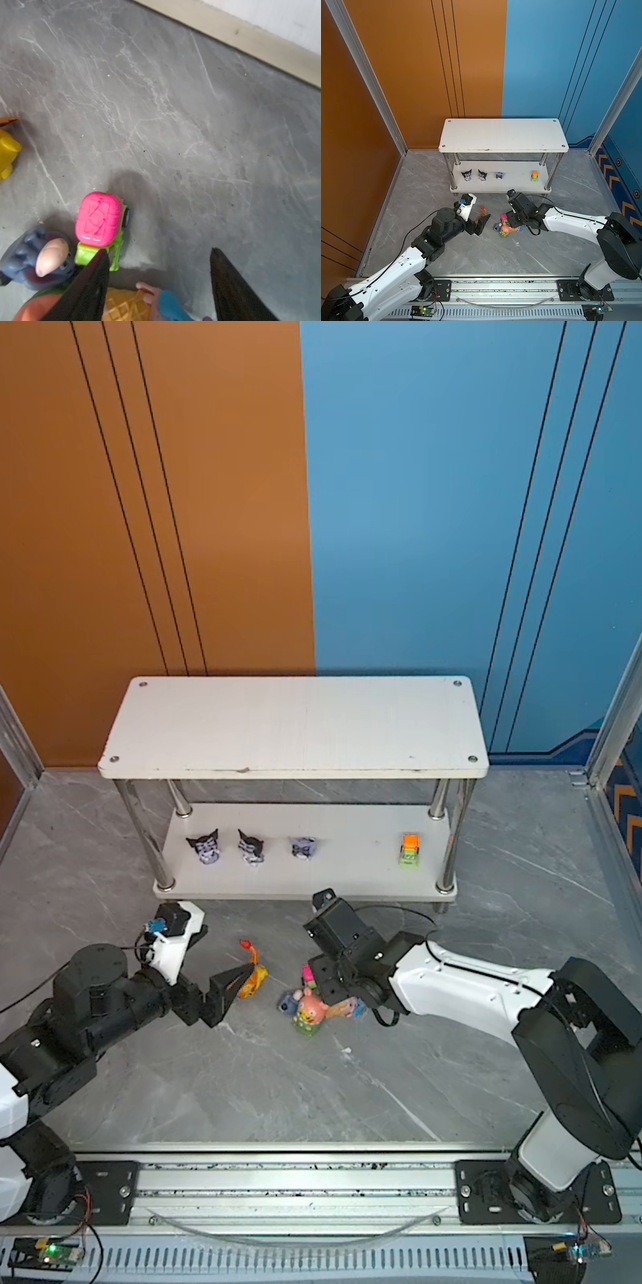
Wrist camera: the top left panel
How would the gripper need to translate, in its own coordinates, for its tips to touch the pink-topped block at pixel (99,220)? 3.4 cm to the left, 0.7 cm up and 1.8 cm forward
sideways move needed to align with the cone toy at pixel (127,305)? 1.8 cm to the left
